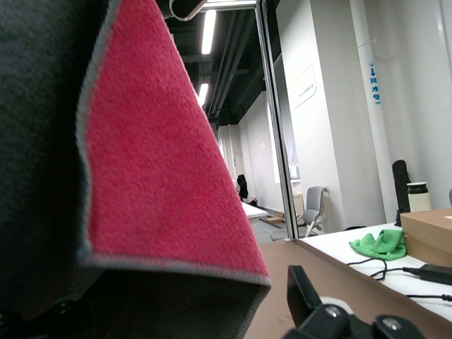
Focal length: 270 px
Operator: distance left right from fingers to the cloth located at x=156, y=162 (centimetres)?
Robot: To line the gripper up with the cloth located at x=156, y=162, it needs to move 2.3 cm left.
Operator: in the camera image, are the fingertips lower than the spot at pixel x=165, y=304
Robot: No.
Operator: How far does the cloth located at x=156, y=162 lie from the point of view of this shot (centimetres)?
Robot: In camera coordinates, the cloth located at x=156, y=162 has a depth of 13.0 cm.
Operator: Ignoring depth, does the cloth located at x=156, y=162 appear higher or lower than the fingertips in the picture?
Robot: In the picture, the cloth located at x=156, y=162 appears higher than the fingertips.
